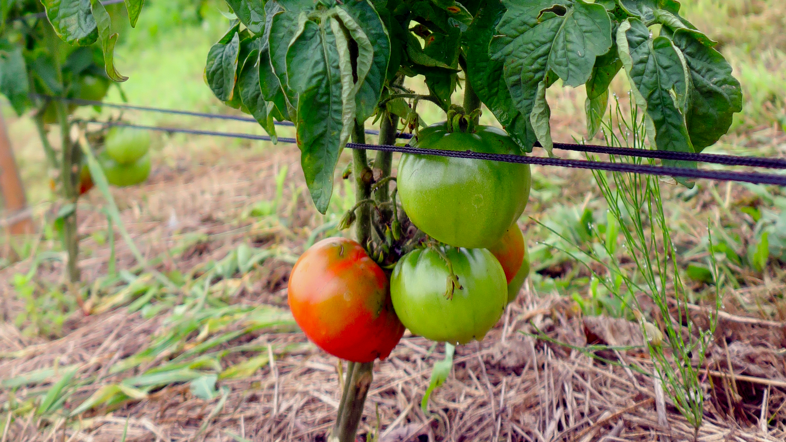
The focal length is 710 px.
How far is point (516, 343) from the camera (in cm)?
72.3
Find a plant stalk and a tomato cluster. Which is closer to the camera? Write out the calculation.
Plant stalk: pixel (68, 192), depth ≈ 97.9 cm
Tomato cluster: pixel (432, 267), depth ≈ 45.5 cm
Comparison: 45.5 < 97.9
Answer: tomato cluster
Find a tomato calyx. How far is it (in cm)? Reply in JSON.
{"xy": [451, 274], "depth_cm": 44.1}
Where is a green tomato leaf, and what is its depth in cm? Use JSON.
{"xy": [317, 107], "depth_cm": 37.7}
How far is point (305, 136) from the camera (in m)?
0.38
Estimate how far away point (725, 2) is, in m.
1.38
